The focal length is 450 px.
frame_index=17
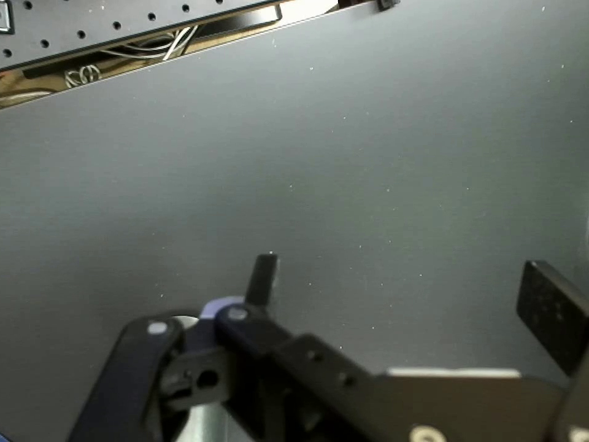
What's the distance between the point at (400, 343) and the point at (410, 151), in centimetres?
23.9 cm
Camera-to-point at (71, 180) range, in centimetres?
42.9 cm
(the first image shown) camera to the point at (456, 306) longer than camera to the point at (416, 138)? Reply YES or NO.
YES
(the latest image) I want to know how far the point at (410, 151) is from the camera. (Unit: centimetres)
48.3 cm
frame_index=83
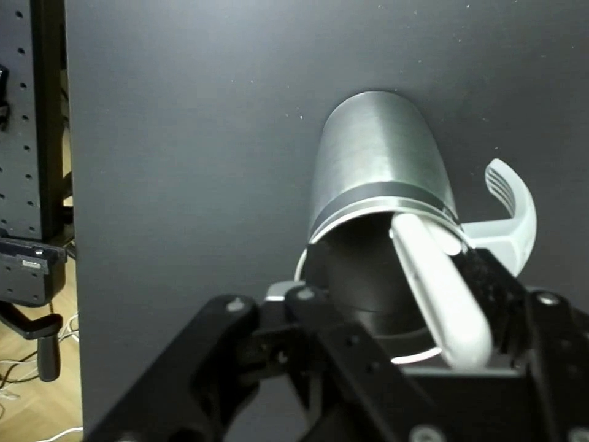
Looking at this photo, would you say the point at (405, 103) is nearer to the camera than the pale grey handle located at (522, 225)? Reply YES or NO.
NO
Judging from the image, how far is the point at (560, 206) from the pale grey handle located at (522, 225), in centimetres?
24.5 cm
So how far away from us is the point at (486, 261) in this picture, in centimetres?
14.9 cm
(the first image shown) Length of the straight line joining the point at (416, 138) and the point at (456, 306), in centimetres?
22.2 cm
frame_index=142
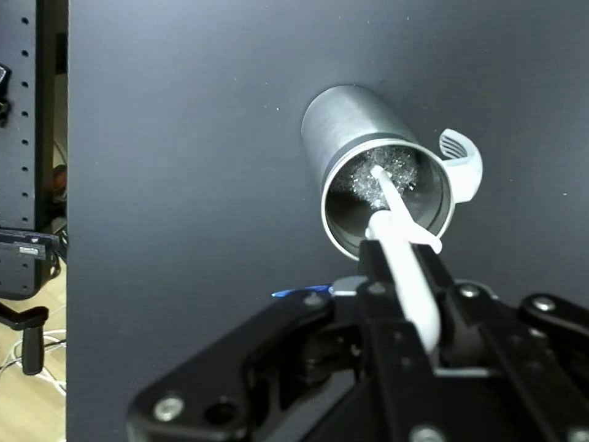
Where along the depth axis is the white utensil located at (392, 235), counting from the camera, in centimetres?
16.5 cm
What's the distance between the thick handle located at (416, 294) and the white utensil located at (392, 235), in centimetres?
3.6 cm
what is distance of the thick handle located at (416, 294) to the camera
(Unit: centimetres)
13.3 cm
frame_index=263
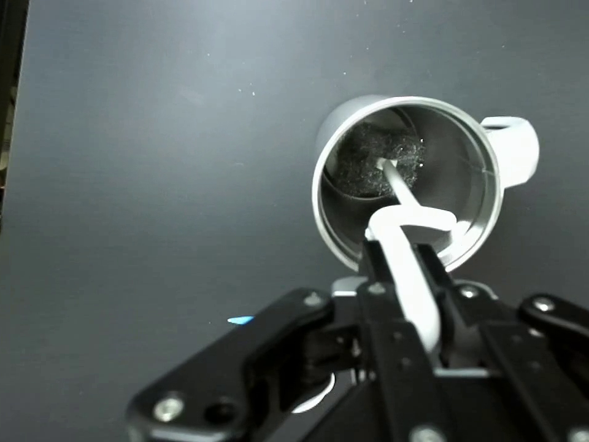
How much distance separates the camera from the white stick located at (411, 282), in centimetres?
13.7 cm
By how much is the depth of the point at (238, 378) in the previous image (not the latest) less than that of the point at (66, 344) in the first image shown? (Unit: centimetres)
38.2 cm
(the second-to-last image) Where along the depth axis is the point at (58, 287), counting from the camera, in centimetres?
143.8 cm
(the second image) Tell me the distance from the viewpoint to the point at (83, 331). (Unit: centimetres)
55.3 cm
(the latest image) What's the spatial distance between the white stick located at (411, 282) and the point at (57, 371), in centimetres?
50.0 cm
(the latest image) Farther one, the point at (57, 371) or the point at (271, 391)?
the point at (57, 371)
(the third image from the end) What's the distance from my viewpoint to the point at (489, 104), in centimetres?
37.7 cm
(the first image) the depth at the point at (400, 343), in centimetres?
55.4 cm
